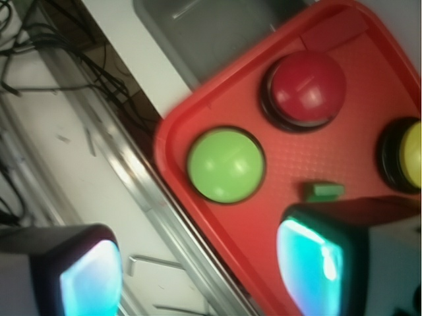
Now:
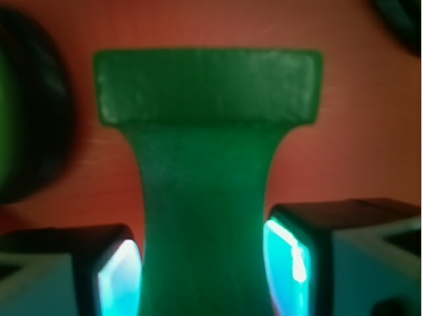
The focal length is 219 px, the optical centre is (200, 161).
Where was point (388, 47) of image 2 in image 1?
[379, 181]
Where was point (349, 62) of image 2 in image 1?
[360, 184]
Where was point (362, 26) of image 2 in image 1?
[369, 171]
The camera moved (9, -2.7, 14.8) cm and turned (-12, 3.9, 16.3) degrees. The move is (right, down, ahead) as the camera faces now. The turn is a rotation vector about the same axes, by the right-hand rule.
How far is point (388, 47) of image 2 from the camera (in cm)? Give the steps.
Match in image 1: (379, 181)
Lens distortion: too large to triangulate
Estimated depth: about 9.5 cm
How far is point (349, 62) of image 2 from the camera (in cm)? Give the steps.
Match in image 1: (360, 184)
Lens distortion: too large to triangulate
Estimated depth: about 9.6 cm
